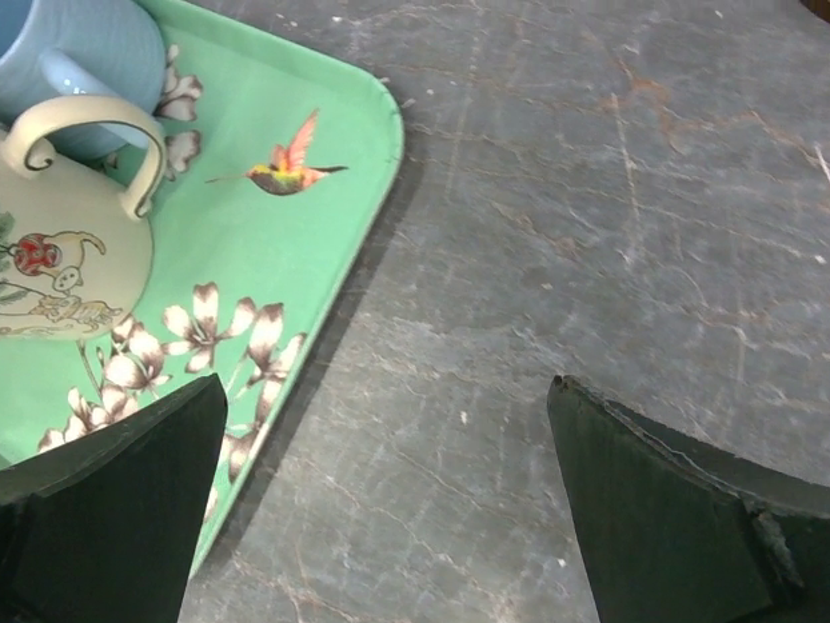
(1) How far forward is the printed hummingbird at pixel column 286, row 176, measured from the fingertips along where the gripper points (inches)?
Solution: 7.1in in the pointing direction.
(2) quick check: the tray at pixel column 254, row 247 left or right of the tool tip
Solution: I'd say left.
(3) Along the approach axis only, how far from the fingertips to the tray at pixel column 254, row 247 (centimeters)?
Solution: Roughly 15.1cm.
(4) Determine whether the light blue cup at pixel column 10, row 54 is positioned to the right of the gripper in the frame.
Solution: No.
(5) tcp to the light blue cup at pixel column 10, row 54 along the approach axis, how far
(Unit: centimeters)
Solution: 18.2cm from the fingertips.
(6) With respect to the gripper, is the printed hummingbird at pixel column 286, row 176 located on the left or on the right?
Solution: Hmm, left.
